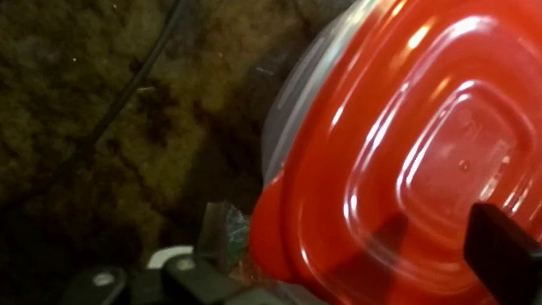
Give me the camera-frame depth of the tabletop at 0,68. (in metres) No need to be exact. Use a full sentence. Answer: Seen from the camera, the tabletop at 0,68 lies at a depth of 0.19 m.
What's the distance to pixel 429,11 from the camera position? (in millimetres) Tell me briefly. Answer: The camera is separated from pixel 429,11 by 165 mm.
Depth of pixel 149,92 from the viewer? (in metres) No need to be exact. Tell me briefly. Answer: Looking through the camera, pixel 149,92 is about 0.22 m away.
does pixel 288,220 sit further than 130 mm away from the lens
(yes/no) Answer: yes
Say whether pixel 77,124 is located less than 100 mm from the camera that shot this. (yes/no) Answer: no
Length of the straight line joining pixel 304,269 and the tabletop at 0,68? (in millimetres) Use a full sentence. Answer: Going straight from pixel 304,269 to the tabletop at 0,68 covers 148 mm.
